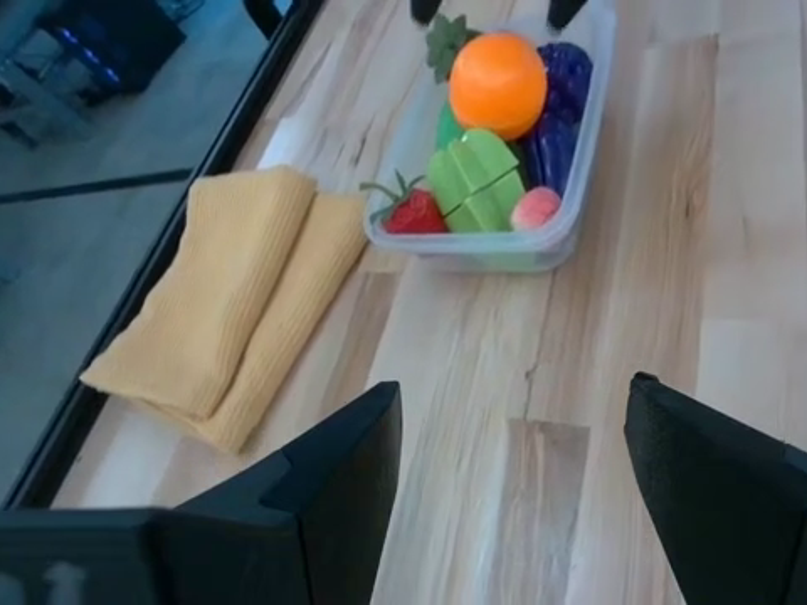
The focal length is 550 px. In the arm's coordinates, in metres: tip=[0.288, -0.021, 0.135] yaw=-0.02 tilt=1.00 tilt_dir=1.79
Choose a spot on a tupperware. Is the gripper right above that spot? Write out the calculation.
Tupperware: at (575, 175)
Spot straight below the gripper: (611, 548)
Gap right in the picture ≈ 0.015 m, ignoring height (the point only appears left of the landing spot because of the viewpoint)
Gap up in the picture ≈ 0.152 m
Picture right, in the arm's axes = (cos(yaw), sin(yaw)) = (cos(-0.02), sin(-0.02)) = (1.000, -0.020)
Picture up, in the arm's axes = (-sin(yaw), cos(yaw)) = (0.020, 1.000)
Move = gap right * picture right + gap up * picture up = 0.015 * (1.000, -0.020) + 0.152 * (0.020, 1.000) = (0.018, 0.152) m
Goal = tip + move = (0.288, -0.021) + (0.018, 0.152) = (0.306, 0.131) m
Length of the move = sqrt(0.018^2 + 0.152^2) = 0.153 m
Lined up (within 0.02 m)? 0.153 >= 0.02, so no
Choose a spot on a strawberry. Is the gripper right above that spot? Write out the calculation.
Strawberry: at (416, 209)
Spot straight below the gripper: (611, 548)
Gap right in the picture ≈ -0.068 m
Gap up in the picture ≈ 0.160 m
Picture right, in the arm's axes = (cos(yaw), sin(yaw)) = (cos(-0.02), sin(-0.02)) = (1.000, -0.020)
Picture up, in the arm's axes = (-sin(yaw), cos(yaw)) = (0.020, 1.000)
Move = gap right * picture right + gap up * picture up = -0.068 * (1.000, -0.020) + 0.160 * (0.020, 1.000) = (-0.065, 0.161) m
Goal = tip + move = (0.288, -0.021) + (-0.065, 0.161) = (0.223, 0.140) m
Length of the move = sqrt((-0.065)^2 + 0.161^2) = 0.174 m
Lined up (within 0.02 m)? 0.174 >= 0.02, so no
